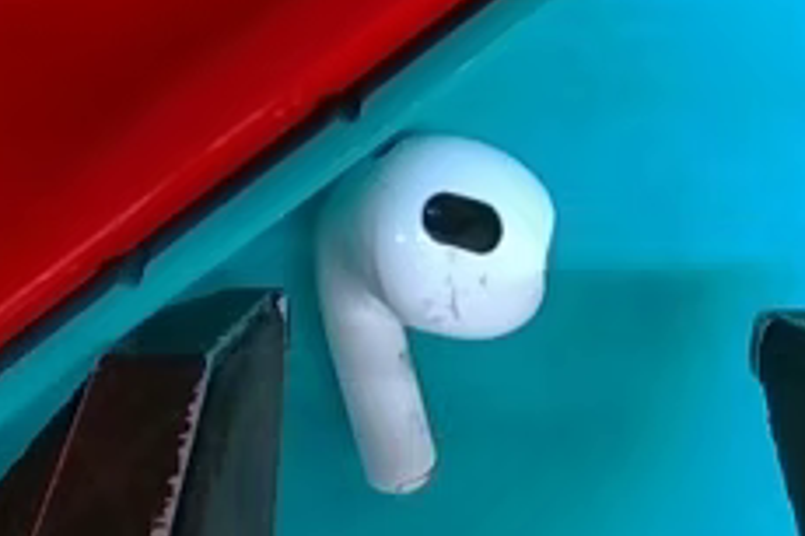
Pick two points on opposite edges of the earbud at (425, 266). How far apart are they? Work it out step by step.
Real span ≈ 2.3 cm
Edges: (343, 398), (498, 152)
Apparent span = √((498 − 343)² + (398 − 152)²) = 291 px
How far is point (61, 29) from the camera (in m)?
0.10
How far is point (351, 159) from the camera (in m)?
0.09
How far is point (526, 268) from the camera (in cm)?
10.1
